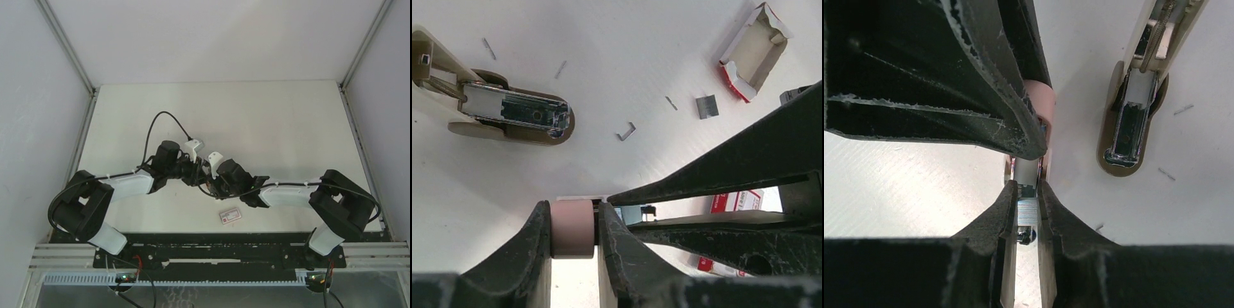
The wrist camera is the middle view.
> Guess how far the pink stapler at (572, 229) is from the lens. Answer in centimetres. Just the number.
12.2
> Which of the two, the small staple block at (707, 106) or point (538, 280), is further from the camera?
small staple block at (707, 106)
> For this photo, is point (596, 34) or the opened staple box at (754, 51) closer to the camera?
point (596, 34)
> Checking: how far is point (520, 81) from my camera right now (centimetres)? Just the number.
19.1
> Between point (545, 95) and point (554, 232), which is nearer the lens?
point (554, 232)
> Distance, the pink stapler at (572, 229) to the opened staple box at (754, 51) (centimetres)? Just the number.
23.7
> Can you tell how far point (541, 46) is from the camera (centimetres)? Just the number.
19.9
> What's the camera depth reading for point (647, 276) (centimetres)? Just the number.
7.3
